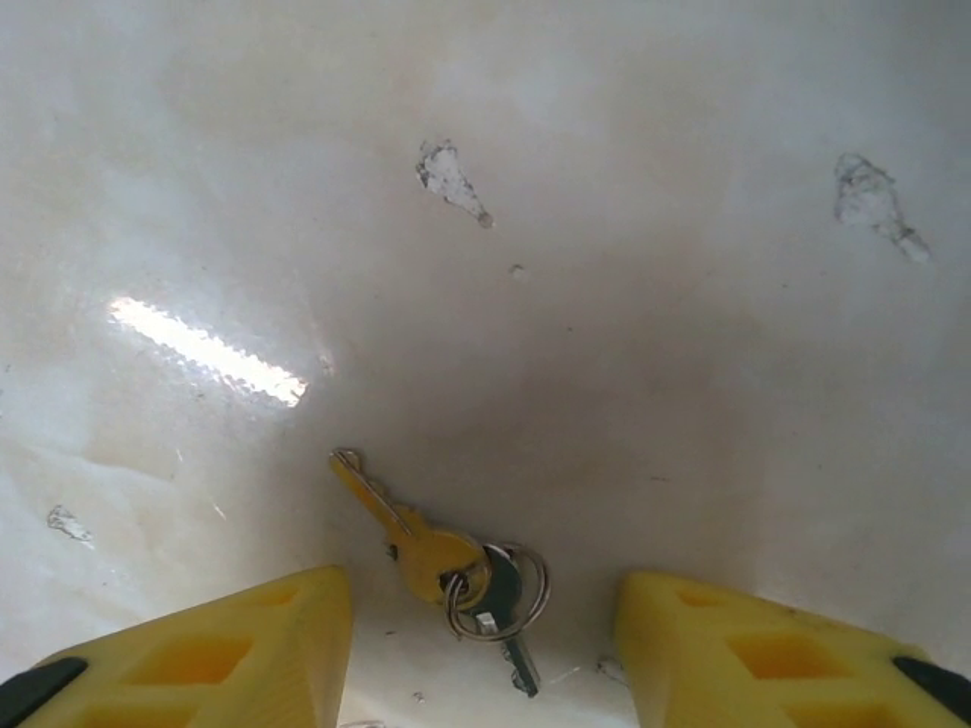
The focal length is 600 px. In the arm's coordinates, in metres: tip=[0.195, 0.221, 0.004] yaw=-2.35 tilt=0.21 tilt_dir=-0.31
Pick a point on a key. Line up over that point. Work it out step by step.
Key: at (392, 517)
Going straight down, the gripper lands at: (489, 595)
Gap right in the picture ≈ -0.014 m
Gap up in the picture ≈ 0.014 m
Picture right, in the arm's axes = (cos(yaw), sin(yaw)) = (cos(-2.35), sin(-2.35)) = (-0.703, -0.711)
Picture up, in the arm's axes = (-sin(yaw), cos(yaw)) = (0.711, -0.703)
Move = gap right × picture right + gap up × picture up = -0.014 × (-0.703, -0.711) + 0.014 × (0.711, -0.703) = (0.020, 0.000) m
New position = tip + move = (0.195, 0.221) + (0.020, 0.000) = (0.215, 0.221) m
Distance to move = √(0.020² + 0.000²) = 0.02000 m
Lined up already (within 0.02 m)? 0.02000 ≥ 0.02, so no
